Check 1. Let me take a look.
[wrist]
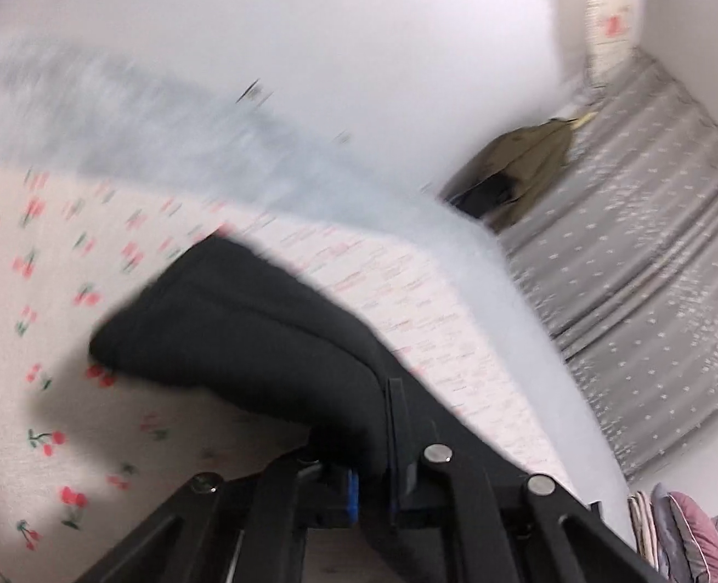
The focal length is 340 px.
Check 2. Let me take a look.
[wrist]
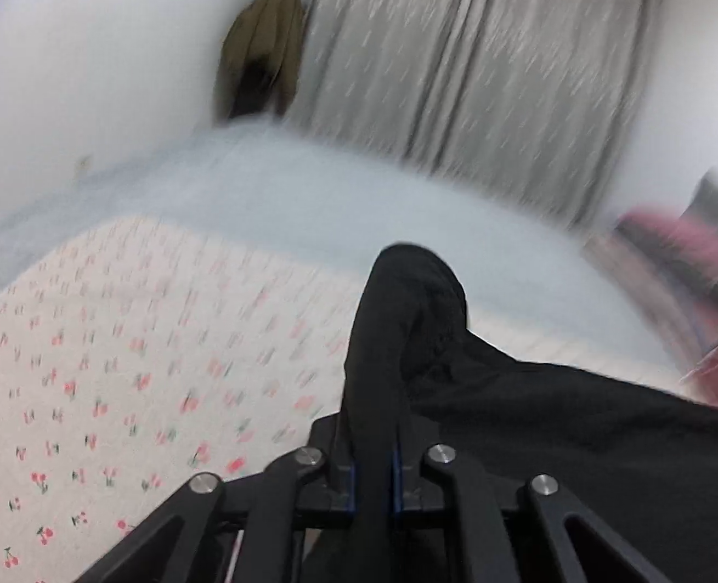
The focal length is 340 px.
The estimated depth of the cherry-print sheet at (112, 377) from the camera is 0.20 metres.
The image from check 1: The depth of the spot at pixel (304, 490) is 0.07 metres.
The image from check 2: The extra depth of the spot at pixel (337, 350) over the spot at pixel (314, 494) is 0.24 metres.
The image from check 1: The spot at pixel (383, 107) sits 1.46 metres from the camera.
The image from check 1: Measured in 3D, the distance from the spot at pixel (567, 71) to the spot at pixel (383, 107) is 1.55 metres.
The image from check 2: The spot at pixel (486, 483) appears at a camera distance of 0.06 metres.
